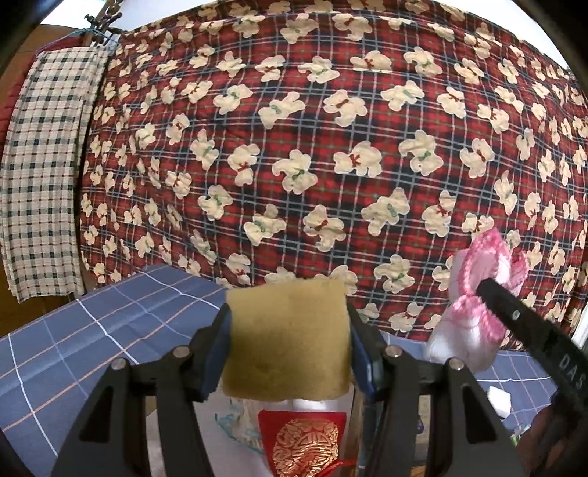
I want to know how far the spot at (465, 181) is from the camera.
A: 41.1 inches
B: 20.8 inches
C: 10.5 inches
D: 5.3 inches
C
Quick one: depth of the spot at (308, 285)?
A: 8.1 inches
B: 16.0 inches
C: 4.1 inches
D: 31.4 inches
C
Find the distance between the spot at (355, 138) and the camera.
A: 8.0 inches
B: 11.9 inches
B
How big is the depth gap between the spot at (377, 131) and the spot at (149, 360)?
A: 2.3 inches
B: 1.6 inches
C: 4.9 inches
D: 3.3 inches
A
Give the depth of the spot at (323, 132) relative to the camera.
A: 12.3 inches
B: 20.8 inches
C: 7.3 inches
A
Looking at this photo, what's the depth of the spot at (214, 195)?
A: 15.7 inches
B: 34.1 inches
A
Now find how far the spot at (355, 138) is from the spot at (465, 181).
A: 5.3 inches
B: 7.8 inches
B
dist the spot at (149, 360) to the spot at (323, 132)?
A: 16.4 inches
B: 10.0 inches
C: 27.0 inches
A
